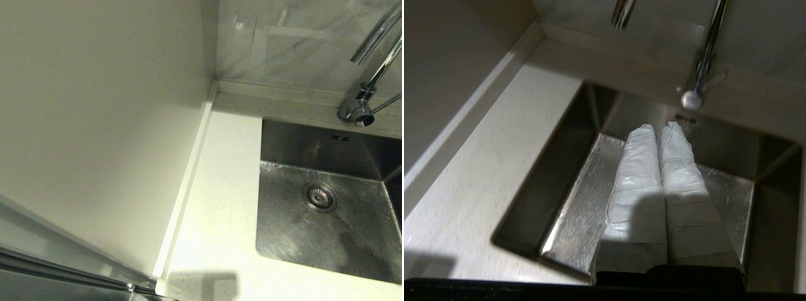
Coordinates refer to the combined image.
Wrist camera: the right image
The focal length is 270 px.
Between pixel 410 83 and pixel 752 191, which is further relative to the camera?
pixel 752 191

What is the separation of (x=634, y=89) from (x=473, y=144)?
1.164 ft

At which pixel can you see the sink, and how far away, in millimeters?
[594, 200], 723 millimeters

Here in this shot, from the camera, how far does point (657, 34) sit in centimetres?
59.4

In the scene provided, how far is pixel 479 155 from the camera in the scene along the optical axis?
1.833 feet

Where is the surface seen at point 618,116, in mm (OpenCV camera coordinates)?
(37, -88, 692)

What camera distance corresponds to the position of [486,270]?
1.500 ft

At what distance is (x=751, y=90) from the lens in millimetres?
567

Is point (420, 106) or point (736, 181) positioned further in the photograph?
point (736, 181)

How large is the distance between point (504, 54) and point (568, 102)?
190mm

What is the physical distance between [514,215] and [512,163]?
3.89 inches

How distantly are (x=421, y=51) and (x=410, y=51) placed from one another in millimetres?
18

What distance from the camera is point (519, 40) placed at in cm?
65.8

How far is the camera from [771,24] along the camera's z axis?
0.474m

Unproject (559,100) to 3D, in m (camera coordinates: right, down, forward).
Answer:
(-0.098, -0.111, 0.603)

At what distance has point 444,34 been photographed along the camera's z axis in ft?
1.631

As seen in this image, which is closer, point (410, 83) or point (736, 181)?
point (410, 83)

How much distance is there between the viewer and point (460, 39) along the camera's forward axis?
528 mm
